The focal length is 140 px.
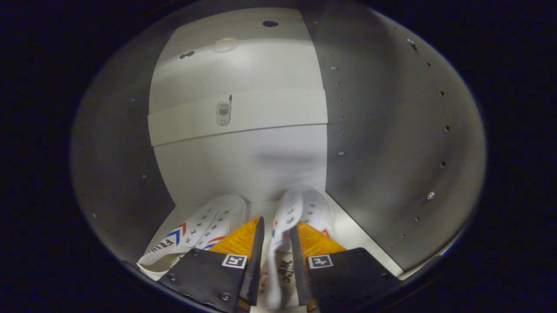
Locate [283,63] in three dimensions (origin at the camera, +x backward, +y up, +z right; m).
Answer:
(-0.186, 0.191, 0.002)

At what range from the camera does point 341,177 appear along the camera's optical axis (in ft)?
0.695

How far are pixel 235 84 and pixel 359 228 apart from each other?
0.306 m

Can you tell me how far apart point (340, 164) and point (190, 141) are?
9.86 inches

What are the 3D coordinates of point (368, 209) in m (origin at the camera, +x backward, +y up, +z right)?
(-0.145, -0.067, 0.108)

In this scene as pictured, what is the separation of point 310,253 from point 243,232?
0.065 meters

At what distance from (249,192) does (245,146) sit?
0.320ft

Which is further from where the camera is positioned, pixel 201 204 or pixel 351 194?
pixel 201 204

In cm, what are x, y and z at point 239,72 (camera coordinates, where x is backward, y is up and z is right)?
(-18.0, 16.6, -7.0)

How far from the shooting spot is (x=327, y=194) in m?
0.265

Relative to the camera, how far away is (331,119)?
0.215m

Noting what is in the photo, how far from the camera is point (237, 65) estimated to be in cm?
17.5

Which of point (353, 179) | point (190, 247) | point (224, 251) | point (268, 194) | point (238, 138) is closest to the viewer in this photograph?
point (224, 251)

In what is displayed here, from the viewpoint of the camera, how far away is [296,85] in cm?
20.3

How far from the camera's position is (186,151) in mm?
206

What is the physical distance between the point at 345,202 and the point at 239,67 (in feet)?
1.002

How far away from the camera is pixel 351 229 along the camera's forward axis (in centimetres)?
15.5

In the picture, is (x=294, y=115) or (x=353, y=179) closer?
(x=353, y=179)

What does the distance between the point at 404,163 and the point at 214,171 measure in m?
0.264

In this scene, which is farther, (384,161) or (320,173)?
(320,173)

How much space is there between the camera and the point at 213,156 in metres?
0.220

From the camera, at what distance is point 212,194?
0.796 feet

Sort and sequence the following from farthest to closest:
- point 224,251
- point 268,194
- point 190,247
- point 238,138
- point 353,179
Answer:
point 268,194 → point 238,138 → point 353,179 → point 190,247 → point 224,251
